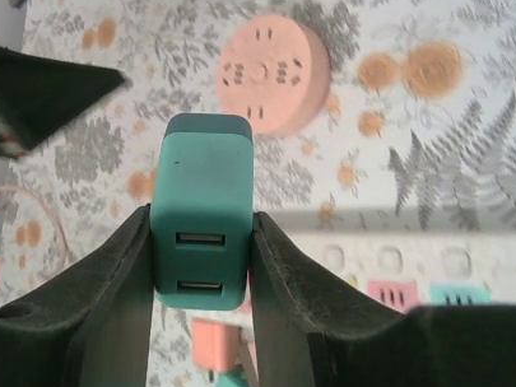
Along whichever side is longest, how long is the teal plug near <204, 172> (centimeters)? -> I make the teal plug near <204, 172> about 5.6 cm.
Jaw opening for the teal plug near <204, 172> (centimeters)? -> roughly 2.6 cm
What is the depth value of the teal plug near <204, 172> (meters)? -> Approximately 0.132 m.
